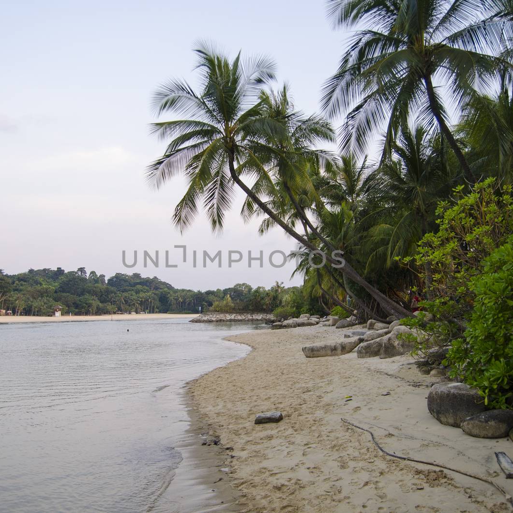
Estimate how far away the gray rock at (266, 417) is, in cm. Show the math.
Endpoints: (254, 419), (283, 416)
Real size ≈ 37.8 cm
Size in the image = √((283 - 254)² + (419 - 416)²) = 29 px
Focal length ≈ 440 px
Distance from the camera = focal length · real size / size in the image = 440 · 37.8 / 29 = 573.5 cm
